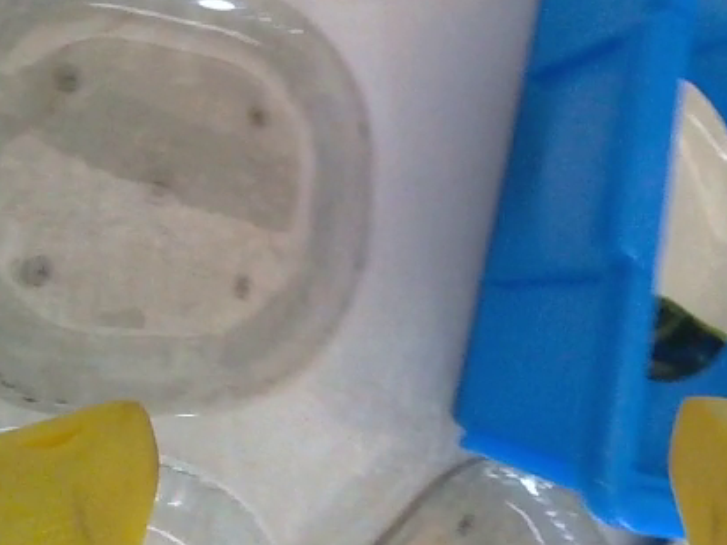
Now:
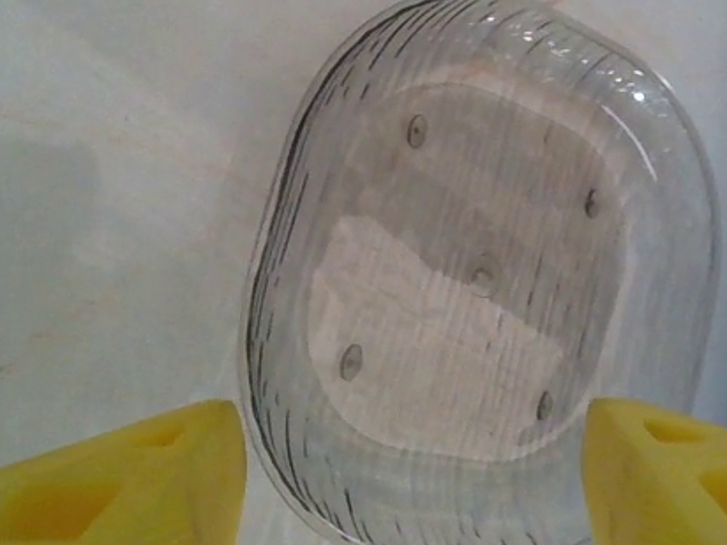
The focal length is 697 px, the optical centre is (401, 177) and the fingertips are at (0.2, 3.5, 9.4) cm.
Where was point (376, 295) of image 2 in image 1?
[54, 214]
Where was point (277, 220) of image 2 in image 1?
out of view
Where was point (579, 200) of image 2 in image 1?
[247, 116]
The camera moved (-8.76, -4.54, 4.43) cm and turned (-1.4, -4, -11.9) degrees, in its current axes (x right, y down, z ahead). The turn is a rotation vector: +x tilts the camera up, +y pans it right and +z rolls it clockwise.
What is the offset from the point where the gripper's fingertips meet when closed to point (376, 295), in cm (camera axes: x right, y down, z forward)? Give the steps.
Match in image 1: (54, 214)
Lens distortion: small
With the camera's turn undone = (54, 214) rotated by (1.4, 4, 11.9) degrees = (114, 131)
Disparity in x = 114 - 376 = -262 px
Pixels from centre = 114 - 401 = -287 px
Depth = (focal length * move right - pixels from centre * move ahead) / disparity = (697 * (-8.76) - (-287) * 4.43) / (-262) = (-6105.72 - (-1271.41)) / (-262) = -4834.31 / (-262) = 18.5 cm
Right of the camera = (x - centre x) * depth / focal length = (376 - 401) * 18.5 / 697 = -0.7 cm
Down from the camera = (y - centre y) * depth / focal length = (295 - 177) * 18.5 / 697 = 3.1 cm
From the fingertips = (right, down, depth) - fingertips = (-0.7, 3.1, 18.5) - (0.2, 3.5, 9.4) = (-0.9, -0.4, 9.1) cm
If I closed now, would that point be between the fingertips? no
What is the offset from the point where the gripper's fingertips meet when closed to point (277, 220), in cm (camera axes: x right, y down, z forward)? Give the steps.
Match in image 1: out of view, so can't triangulate
Estimated depth: about 17.0 cm
Right of the camera = (x - centre x) * depth / focal length = (277 - 401) * 17.0 / 697 = -3.0 cm
Down from the camera = (y - centre y) * depth / focal length = (220 - 177) * 17.0 / 697 = 1.0 cm
From the fingertips = (right, down, depth) - fingertips = (-3.0, 1.0, 17.0) - (0.2, 3.5, 9.4) = (-3.2, -2.5, 7.6) cm
If I closed now, would that point be between the fingertips? no
